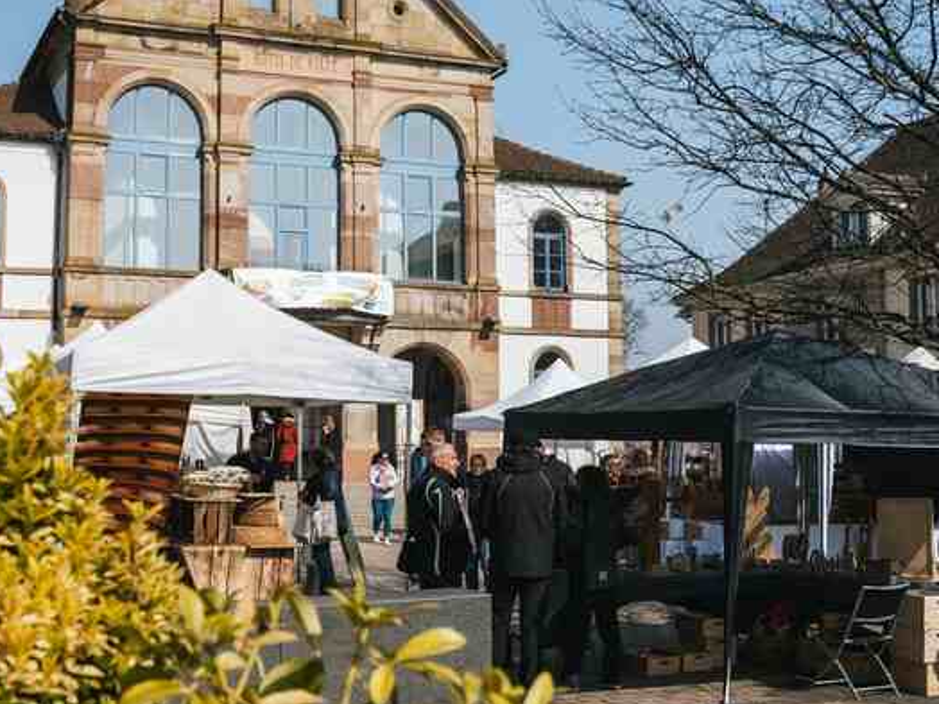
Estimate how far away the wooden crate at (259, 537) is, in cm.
816.4
